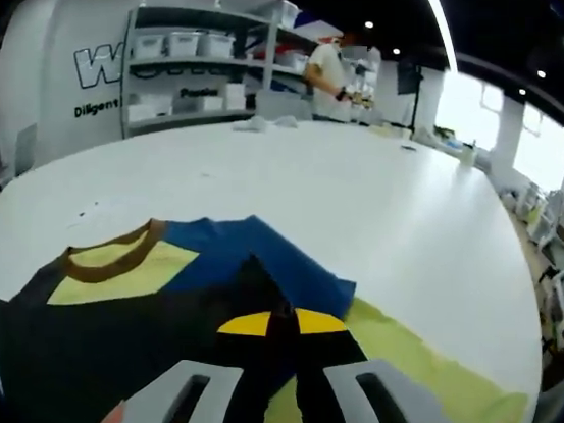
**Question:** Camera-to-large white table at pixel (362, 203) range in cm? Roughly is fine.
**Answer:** About 33 centimeters.

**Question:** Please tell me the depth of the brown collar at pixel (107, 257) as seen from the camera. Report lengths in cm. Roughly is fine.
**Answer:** About 16 centimeters.

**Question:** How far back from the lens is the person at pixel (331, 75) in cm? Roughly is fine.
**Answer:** About 128 centimeters.

